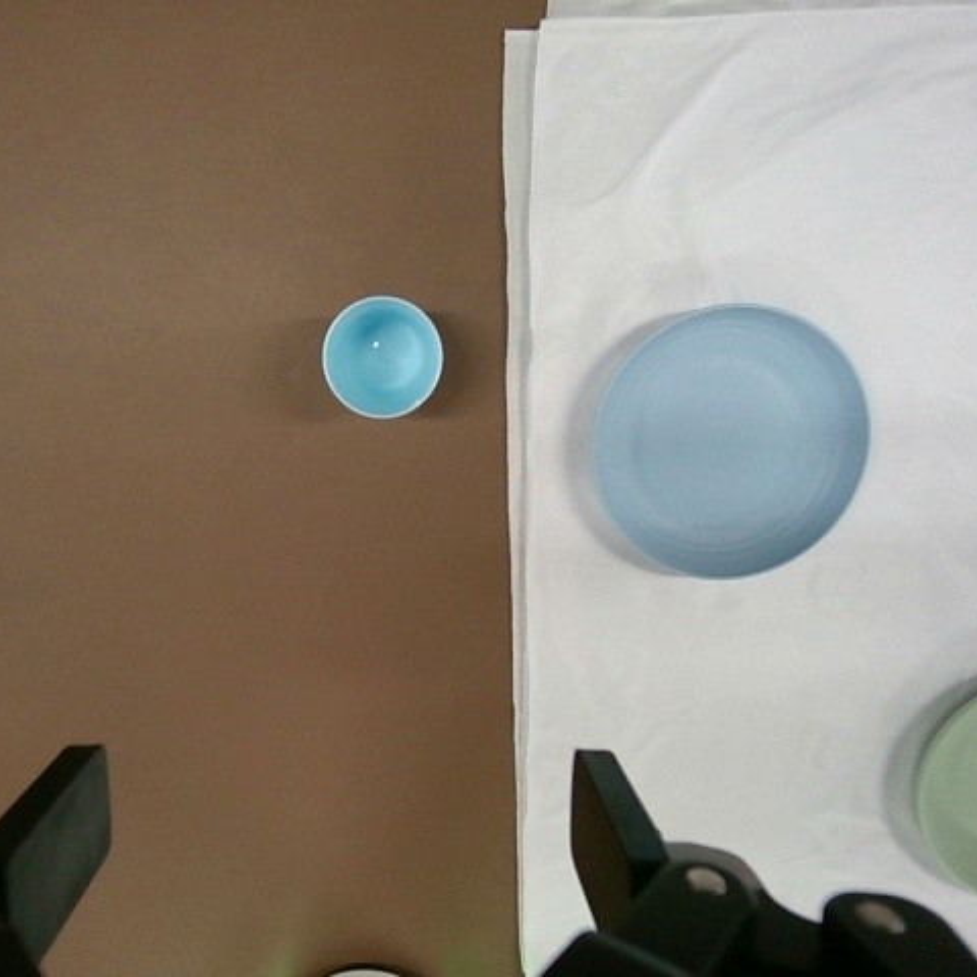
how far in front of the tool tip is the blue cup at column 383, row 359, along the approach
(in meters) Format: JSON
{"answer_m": 0.424}
